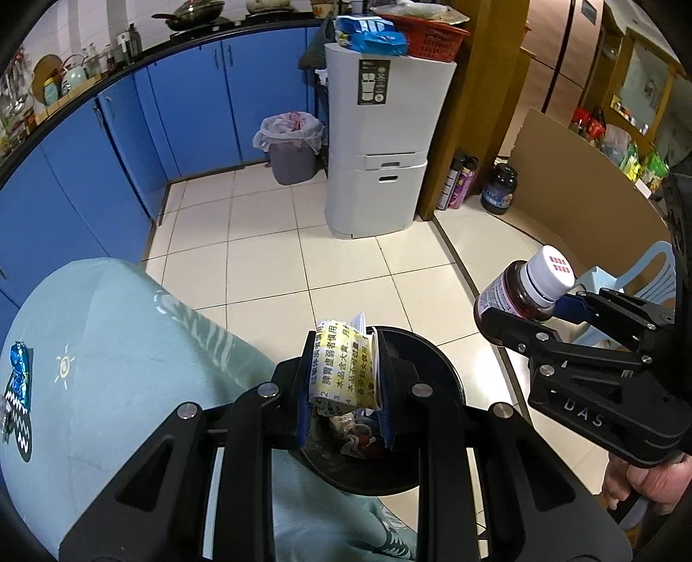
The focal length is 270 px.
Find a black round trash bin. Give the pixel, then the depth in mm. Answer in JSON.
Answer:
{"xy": [437, 363], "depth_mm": 330}

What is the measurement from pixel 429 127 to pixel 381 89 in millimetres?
226

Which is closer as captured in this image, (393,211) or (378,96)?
(378,96)

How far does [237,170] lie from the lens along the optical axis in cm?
132.7

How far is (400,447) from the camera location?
0.209 feet

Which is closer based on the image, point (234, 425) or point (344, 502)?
point (234, 425)

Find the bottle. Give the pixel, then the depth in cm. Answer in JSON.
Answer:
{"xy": [525, 289], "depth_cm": 12.7}

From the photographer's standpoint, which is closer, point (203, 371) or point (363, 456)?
point (203, 371)

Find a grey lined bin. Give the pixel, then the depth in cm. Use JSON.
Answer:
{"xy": [289, 146], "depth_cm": 106.2}

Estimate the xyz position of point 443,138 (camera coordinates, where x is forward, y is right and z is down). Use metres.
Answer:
(0.808, 0.348, -0.494)

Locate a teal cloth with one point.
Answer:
(108, 346)

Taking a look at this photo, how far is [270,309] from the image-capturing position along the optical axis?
871 millimetres

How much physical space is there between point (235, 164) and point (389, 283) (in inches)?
41.75

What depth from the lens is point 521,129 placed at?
87.3cm

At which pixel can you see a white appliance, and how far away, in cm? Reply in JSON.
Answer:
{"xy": [381, 151], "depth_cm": 75.6}

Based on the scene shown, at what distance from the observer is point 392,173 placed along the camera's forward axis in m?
0.838

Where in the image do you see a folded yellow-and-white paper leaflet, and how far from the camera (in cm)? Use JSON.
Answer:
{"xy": [343, 368], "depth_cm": 8.9}

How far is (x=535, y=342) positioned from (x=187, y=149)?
155.1 centimetres

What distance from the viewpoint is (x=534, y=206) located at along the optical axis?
3.653ft

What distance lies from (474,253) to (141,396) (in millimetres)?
1115

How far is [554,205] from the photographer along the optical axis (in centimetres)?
102.0

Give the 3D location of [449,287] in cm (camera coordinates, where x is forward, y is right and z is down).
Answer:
(94.8, 38.9, 3.7)

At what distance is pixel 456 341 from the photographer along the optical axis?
0.830m
